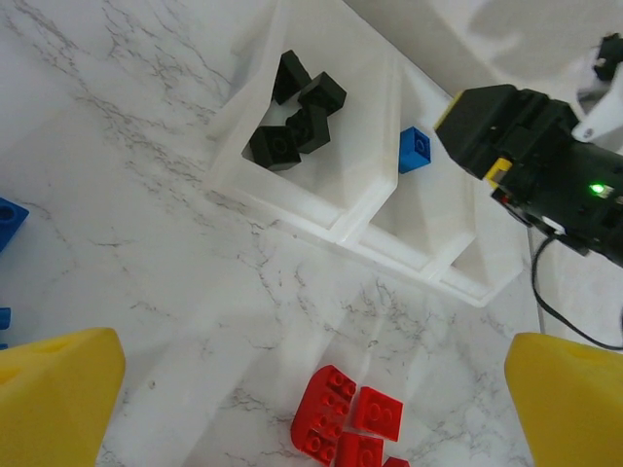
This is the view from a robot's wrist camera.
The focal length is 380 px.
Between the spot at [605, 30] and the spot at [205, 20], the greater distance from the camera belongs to the spot at [605, 30].
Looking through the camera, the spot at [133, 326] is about 22.6 cm away.
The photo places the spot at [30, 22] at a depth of 22.6 cm.
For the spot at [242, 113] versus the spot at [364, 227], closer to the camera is the spot at [242, 113].
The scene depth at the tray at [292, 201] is 27.6 cm.
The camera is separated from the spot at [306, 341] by 30.6 cm.
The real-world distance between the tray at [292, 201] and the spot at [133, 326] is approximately 13.1 cm.
